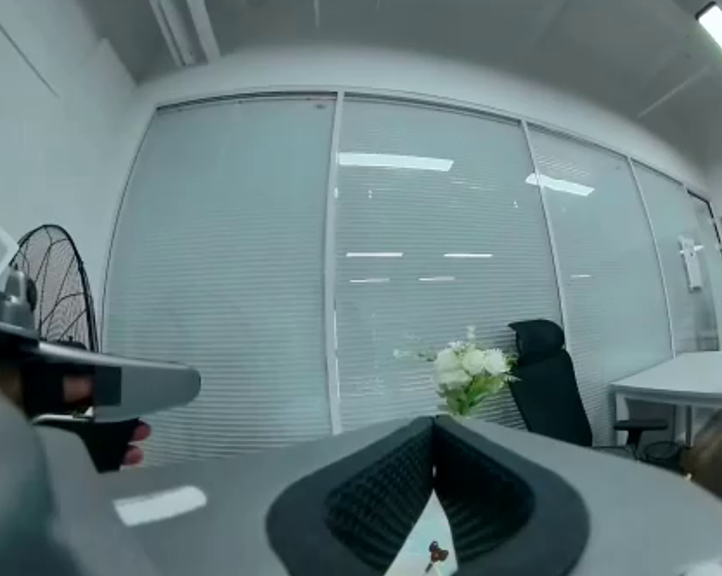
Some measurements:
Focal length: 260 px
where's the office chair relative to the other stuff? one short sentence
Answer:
The chair is next to the white desk, in front of the glass partition.
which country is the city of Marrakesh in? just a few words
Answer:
Morocco, in North Africa
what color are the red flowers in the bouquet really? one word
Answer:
White
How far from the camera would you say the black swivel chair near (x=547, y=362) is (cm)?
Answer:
87.7 centimetres
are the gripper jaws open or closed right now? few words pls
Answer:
open, in a V shape
